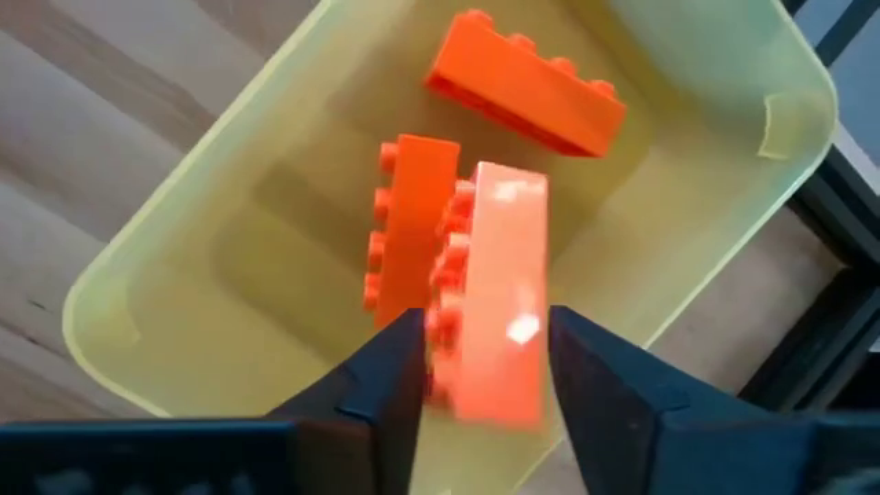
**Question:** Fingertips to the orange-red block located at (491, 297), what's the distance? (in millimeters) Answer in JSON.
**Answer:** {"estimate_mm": 17}

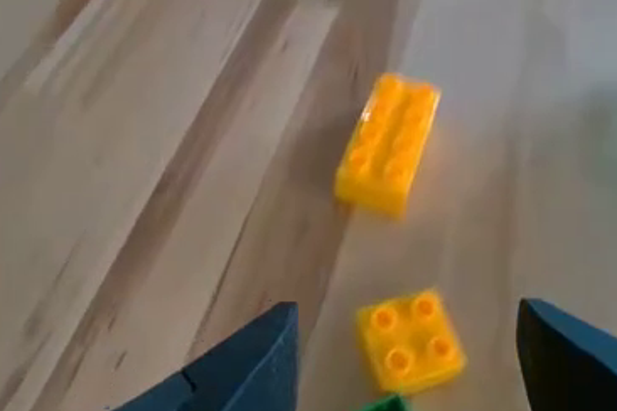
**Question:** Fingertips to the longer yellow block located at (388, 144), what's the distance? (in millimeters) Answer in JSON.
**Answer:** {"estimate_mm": 147}

